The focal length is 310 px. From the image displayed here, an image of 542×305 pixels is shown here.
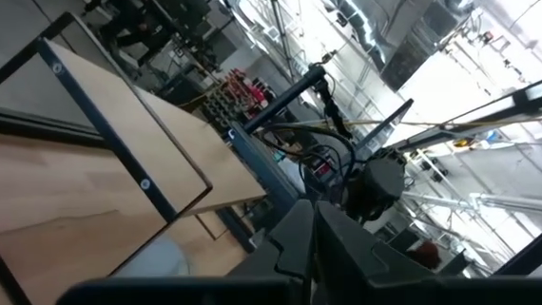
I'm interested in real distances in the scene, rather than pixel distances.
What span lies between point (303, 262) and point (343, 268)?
1.3cm

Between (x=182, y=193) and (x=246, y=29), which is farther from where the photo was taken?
(x=246, y=29)

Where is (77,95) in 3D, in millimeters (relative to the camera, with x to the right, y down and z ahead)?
(-171, -51, 281)

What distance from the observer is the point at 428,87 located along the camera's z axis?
3363 millimetres

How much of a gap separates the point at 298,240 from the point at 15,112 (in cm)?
46.9

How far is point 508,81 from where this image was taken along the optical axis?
8.324ft

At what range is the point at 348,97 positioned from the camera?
4123mm

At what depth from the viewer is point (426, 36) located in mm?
2897

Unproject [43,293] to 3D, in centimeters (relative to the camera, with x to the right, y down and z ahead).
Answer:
(-20.4, 12.6, 28.0)

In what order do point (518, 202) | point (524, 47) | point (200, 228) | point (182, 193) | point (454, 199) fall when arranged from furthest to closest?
point (454, 199), point (518, 202), point (524, 47), point (200, 228), point (182, 193)

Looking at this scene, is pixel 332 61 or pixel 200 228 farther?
pixel 332 61

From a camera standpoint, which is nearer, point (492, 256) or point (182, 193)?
point (182, 193)

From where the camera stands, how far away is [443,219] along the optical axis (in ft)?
12.796

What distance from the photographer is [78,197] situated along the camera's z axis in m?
0.407

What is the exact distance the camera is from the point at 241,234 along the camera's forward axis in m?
0.736

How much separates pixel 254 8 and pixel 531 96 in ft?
10.984

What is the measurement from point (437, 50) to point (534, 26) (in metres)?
0.829

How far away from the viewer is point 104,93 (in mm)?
306

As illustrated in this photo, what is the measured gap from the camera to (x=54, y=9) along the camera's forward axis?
3.074m

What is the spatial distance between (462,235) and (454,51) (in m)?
2.315

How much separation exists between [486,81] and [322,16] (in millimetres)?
2187

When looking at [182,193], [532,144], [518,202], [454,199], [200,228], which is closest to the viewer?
[182,193]

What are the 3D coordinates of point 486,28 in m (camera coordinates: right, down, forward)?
(1.764, -1.022, 2.438)
